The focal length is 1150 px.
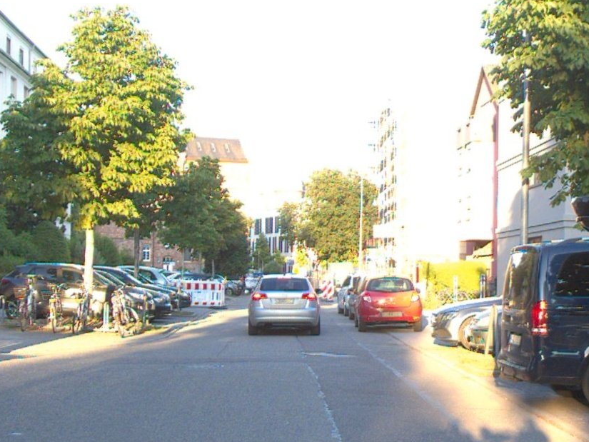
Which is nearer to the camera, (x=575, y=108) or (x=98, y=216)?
(x=575, y=108)

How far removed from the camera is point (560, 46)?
57.0 ft

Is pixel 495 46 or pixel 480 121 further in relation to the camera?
pixel 480 121

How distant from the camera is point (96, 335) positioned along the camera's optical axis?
1079 inches

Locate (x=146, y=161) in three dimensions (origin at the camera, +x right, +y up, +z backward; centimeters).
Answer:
(-358, 137, -2847)

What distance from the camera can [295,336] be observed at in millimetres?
28664

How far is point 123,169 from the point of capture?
1110 inches

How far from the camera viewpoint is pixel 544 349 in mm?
12781

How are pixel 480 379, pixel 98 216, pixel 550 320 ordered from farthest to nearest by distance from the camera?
pixel 98 216 → pixel 480 379 → pixel 550 320

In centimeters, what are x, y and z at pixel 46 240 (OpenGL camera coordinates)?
(-1282, -100, -6106)

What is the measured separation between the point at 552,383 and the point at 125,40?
18.9m

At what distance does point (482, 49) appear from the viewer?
21240 mm

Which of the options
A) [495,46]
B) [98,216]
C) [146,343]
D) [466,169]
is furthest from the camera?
[466,169]

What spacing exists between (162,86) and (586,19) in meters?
13.0

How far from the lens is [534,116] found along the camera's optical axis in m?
20.4

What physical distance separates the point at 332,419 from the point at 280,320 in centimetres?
1466

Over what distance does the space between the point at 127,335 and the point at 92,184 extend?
3.93 metres

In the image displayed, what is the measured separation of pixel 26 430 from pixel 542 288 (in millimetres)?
5757

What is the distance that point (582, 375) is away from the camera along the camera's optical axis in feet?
41.7

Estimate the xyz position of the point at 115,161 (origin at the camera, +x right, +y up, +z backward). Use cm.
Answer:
(-441, 140, -2895)

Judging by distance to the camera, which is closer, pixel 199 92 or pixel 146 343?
pixel 146 343

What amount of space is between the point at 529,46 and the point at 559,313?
737cm

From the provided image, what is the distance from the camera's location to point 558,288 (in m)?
12.9
